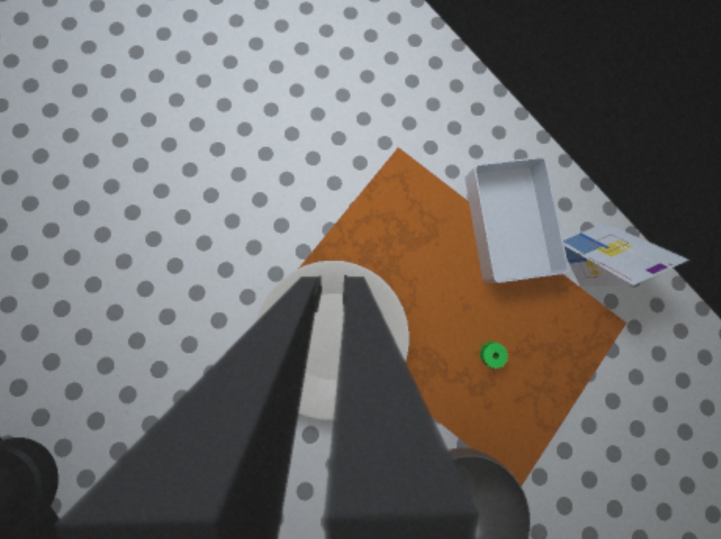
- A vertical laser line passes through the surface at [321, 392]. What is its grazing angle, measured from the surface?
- 66°
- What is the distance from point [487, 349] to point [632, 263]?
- 16.9 centimetres
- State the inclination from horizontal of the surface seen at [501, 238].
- 0°
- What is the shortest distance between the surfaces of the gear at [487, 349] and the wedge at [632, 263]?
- 11.9 centimetres
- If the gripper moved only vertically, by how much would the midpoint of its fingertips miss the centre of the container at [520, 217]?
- 20.7 centimetres
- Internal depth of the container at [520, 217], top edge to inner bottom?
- 3.0 centimetres
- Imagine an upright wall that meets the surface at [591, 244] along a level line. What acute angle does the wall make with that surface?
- 36°
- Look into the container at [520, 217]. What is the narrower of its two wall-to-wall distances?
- 7.9 centimetres
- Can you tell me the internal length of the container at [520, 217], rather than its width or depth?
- 12.8 centimetres
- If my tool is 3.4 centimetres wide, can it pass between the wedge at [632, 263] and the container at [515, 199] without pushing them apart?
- nope
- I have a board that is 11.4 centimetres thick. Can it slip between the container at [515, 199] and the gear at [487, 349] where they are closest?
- nope
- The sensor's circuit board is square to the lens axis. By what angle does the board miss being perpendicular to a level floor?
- 86°
